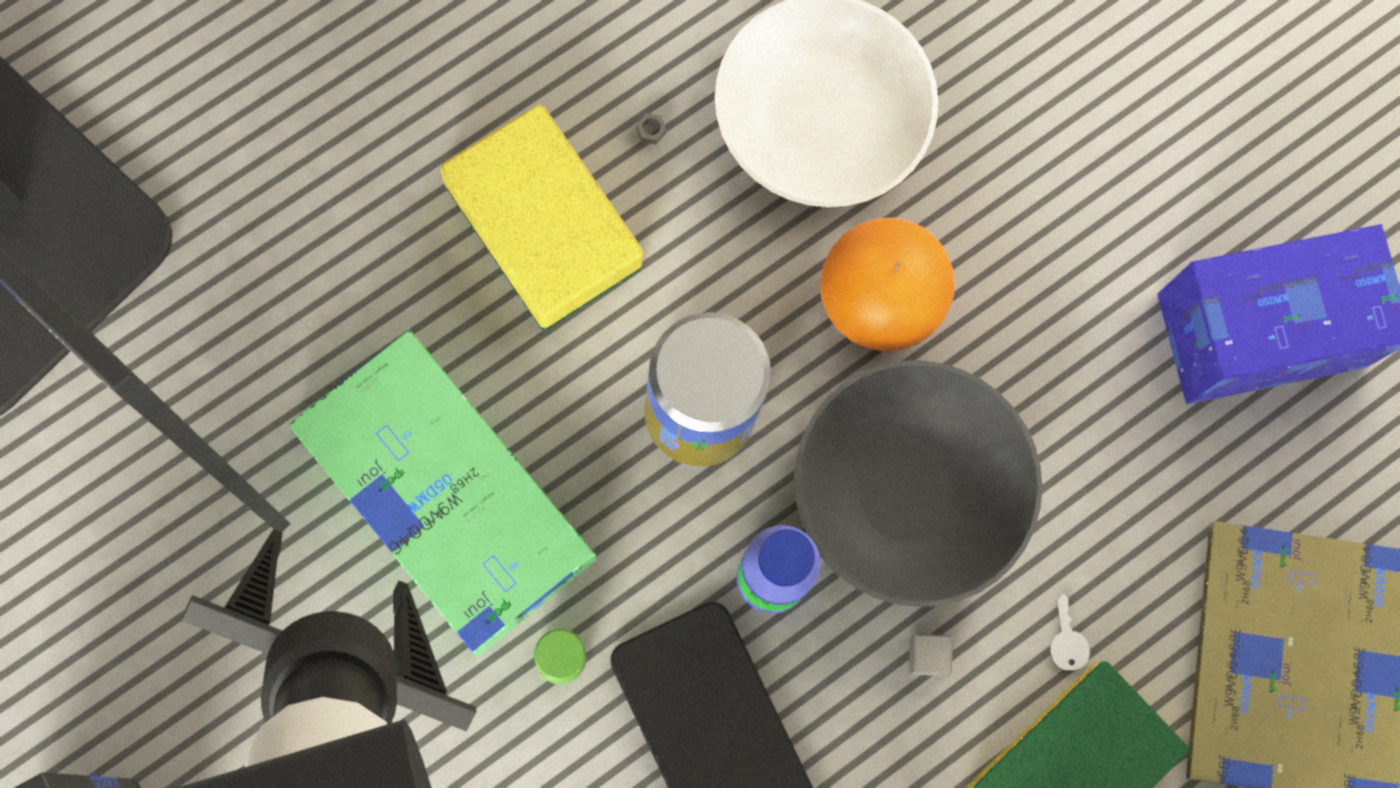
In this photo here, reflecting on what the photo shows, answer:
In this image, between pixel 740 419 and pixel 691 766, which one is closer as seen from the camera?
pixel 740 419

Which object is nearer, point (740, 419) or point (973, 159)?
point (740, 419)

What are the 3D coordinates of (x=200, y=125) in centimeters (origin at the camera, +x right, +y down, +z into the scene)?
(-30.4, -16.3, 124.1)

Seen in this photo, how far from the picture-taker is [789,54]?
126.1 cm

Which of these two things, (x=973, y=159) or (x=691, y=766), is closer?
(x=691, y=766)

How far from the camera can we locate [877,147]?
125.3cm

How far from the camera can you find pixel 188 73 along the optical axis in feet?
4.093

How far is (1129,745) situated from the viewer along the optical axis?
3.820 feet

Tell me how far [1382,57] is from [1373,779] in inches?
17.69

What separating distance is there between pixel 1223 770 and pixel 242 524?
1.931ft

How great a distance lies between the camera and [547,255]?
1.198 metres

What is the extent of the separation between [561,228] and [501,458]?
14.1cm

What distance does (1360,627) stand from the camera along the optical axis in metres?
1.203

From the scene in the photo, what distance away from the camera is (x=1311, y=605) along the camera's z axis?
1.205m

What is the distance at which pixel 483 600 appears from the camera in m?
1.157

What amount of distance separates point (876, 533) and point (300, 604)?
33.9cm

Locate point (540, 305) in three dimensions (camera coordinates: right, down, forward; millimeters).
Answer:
(-93, -52, 1192)

